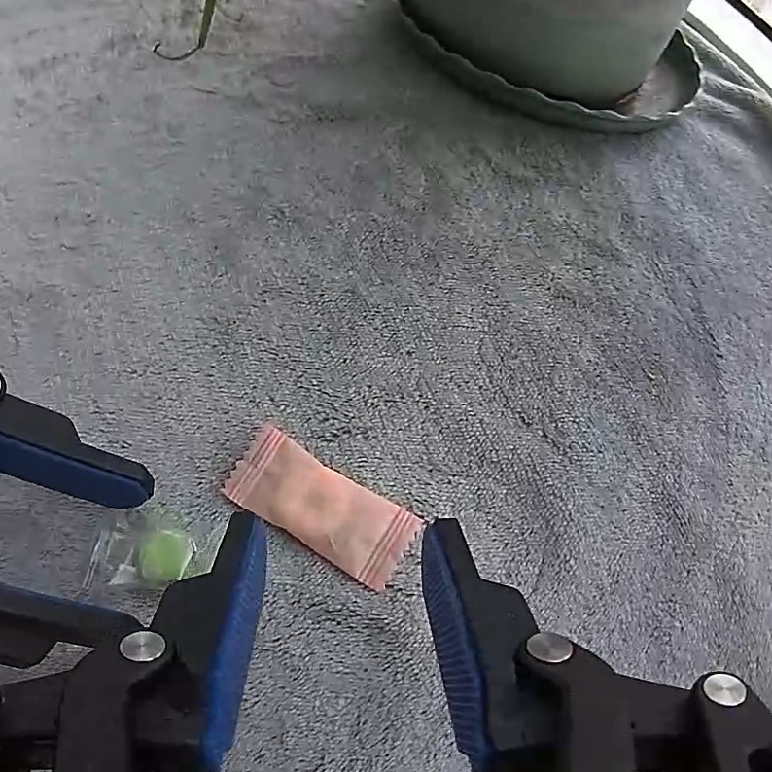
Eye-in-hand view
estimated width of the pink packet (cm) = 2.1
the pink packet end-to-end length (cm) = 4.9
measured depth of the pink packet (cm) = 15.0
